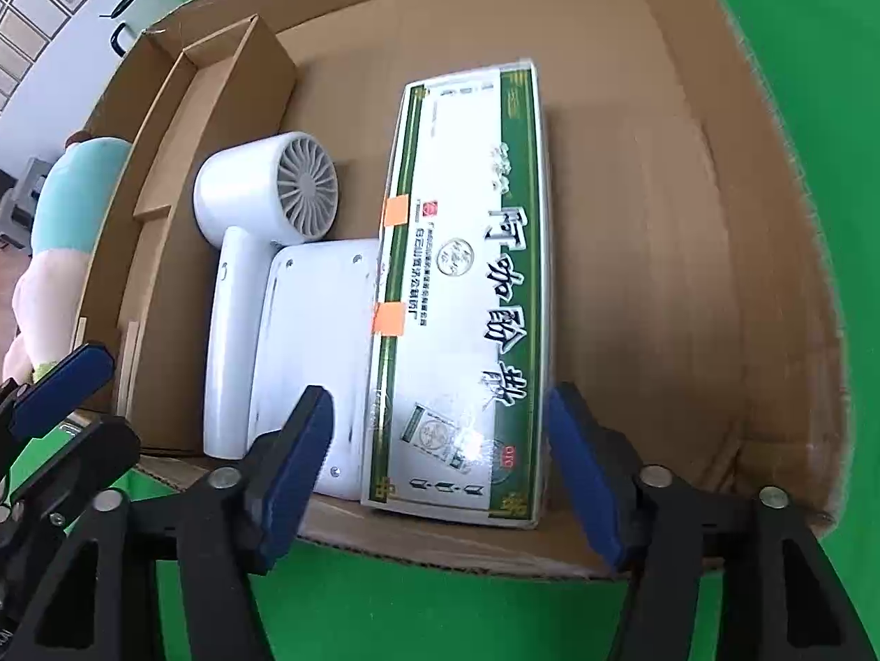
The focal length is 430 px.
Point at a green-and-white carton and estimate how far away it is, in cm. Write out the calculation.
Pixel: (466, 297)
Edges: (376, 288), (551, 296)
Size in the image = sqrt((551 - 376)^2 + (296 - 288)^2) = 175 px
Real size: about 5.9 cm
Distance from the camera = focal length * real size / size in the image = 430 * 5.9 / 175 = 14.5 cm
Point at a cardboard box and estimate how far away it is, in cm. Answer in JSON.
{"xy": [703, 185], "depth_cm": 15.6}
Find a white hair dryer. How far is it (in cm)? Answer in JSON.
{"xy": [243, 283], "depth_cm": 16.9}
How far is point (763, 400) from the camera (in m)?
0.11
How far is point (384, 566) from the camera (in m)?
0.15
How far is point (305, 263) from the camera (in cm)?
17.3
